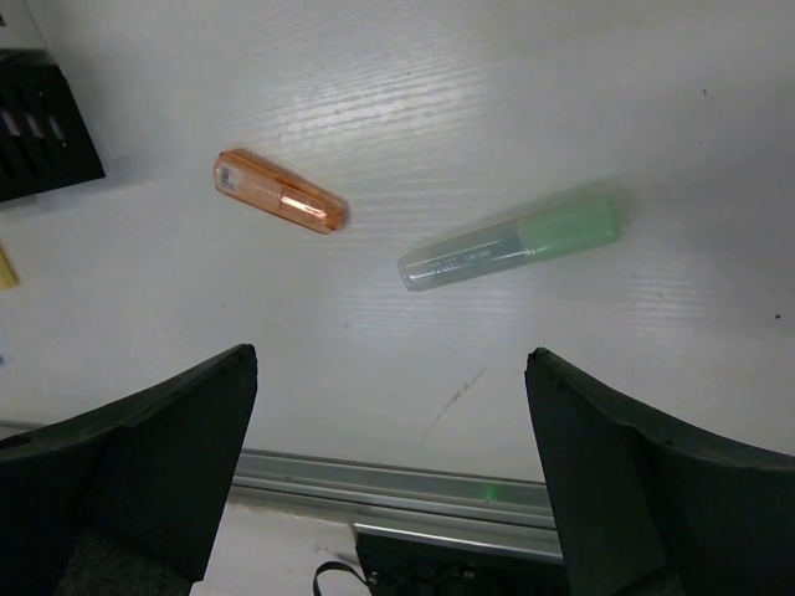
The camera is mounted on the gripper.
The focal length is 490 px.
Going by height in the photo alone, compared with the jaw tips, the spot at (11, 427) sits lower.
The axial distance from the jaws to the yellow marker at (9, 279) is 20.3 cm.
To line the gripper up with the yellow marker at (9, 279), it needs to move 35.1 cm to the left.
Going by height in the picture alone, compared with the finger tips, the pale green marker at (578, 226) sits higher.
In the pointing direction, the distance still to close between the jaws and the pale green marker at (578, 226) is 9.3 cm.
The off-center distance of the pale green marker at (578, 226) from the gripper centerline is 8.6 cm to the right.
